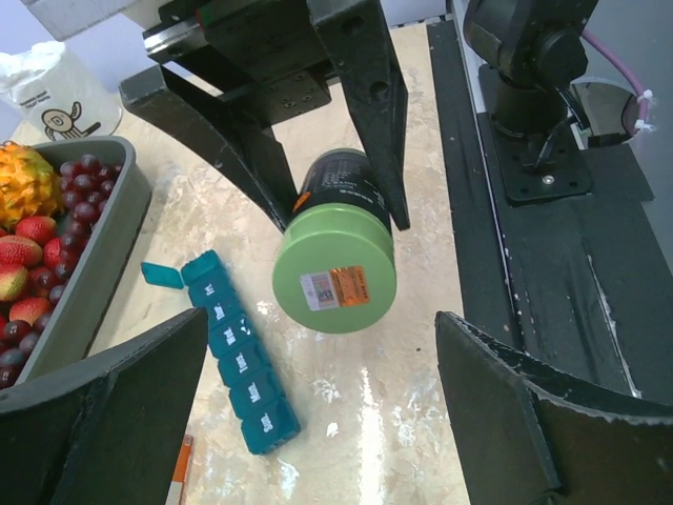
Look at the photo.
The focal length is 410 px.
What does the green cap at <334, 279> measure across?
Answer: Just about 0.046 meters.
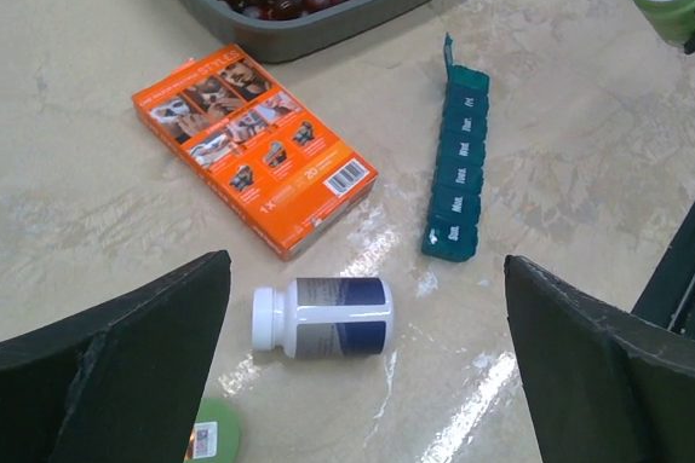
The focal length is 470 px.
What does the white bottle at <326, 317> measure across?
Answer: Just about 0.048 meters.
